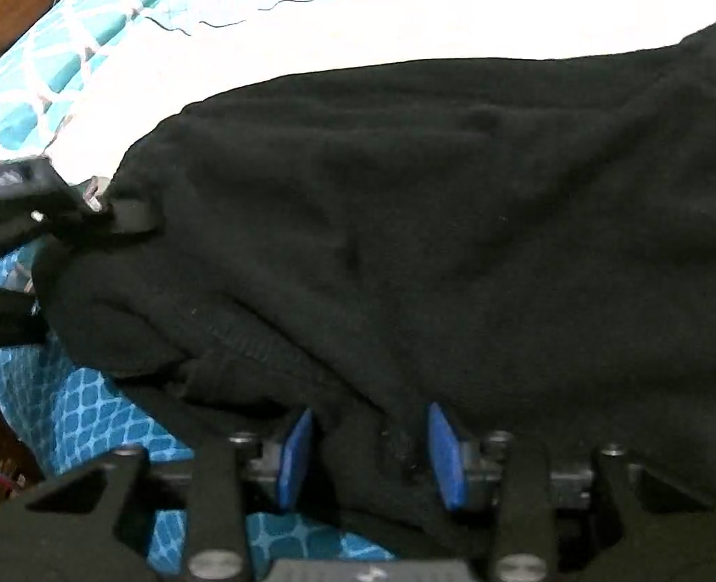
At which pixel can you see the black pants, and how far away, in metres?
(553, 236), 0.137 metres

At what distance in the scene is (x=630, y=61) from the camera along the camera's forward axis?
17.0 cm

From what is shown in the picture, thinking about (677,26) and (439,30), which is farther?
(439,30)

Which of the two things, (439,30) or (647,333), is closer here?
(647,333)

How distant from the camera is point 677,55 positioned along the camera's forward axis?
163mm

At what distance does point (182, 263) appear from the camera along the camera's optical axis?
0.20 metres

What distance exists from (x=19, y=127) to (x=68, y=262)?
476mm

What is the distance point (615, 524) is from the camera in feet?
0.21

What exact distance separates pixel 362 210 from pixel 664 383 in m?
0.10

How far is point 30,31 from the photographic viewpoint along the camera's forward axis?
69.1 centimetres

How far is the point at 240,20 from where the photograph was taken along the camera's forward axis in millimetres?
532

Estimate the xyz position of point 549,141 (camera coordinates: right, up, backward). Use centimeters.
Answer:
(5.7, 4.5, -14.5)

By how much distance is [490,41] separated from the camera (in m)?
0.29

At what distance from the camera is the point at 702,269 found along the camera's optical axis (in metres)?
0.12

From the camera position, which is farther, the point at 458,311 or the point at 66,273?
the point at 66,273

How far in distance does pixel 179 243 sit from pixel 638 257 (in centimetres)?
16.7

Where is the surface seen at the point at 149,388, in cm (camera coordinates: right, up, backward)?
(-8.3, -3.8, -19.3)

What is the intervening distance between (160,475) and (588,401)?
10.1 centimetres
